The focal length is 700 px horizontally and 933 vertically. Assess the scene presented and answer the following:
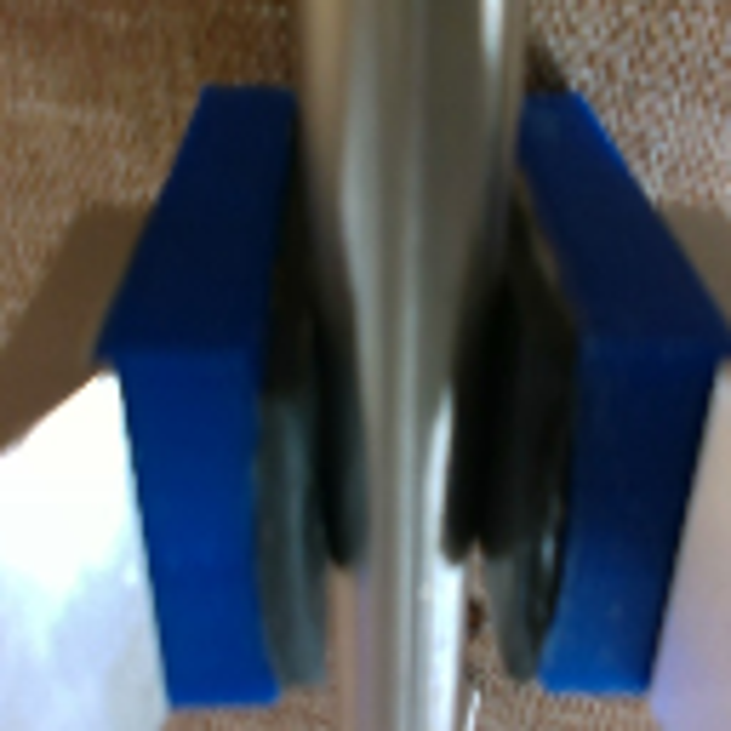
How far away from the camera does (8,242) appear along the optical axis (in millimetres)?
99

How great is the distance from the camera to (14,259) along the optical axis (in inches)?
3.93

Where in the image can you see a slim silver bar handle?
(414, 202)
